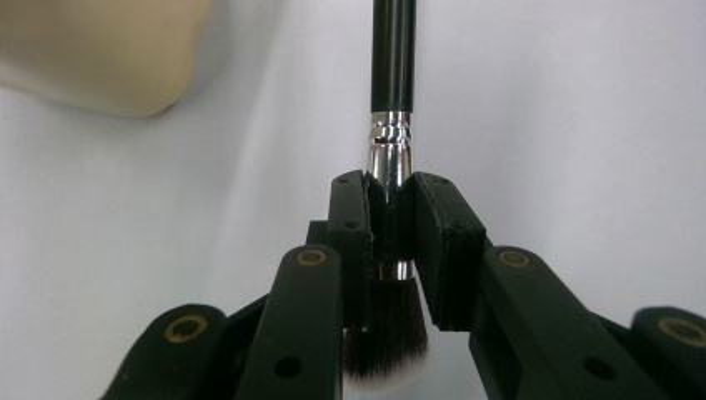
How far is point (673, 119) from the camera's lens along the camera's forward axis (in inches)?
6.54

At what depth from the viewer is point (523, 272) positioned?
6.7 cm

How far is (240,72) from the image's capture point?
0.152 meters

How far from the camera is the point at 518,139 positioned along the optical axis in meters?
0.161

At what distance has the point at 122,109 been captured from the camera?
0.131 m

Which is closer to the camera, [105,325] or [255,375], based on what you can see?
[255,375]

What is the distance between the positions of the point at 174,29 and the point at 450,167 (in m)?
0.117

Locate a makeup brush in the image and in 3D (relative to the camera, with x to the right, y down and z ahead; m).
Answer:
[392, 99], at (0.010, -0.025, 0.088)

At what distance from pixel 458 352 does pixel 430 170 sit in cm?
8.0

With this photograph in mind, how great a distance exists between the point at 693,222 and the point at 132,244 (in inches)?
9.86

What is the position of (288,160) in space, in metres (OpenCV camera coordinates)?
(-0.027, -0.017, 0.153)

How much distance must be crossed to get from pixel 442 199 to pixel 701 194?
16.4cm

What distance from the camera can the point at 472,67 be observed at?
0.159 meters

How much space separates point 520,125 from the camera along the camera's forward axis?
16.1cm

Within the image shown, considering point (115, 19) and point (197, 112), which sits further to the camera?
point (197, 112)

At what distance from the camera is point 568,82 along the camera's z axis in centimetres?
16.2

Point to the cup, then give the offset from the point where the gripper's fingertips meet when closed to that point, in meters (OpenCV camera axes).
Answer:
(99, 50), offset (-0.075, -0.040, -0.020)

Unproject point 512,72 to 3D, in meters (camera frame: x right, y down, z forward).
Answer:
(0.071, -0.057, 0.161)

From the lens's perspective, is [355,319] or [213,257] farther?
[213,257]
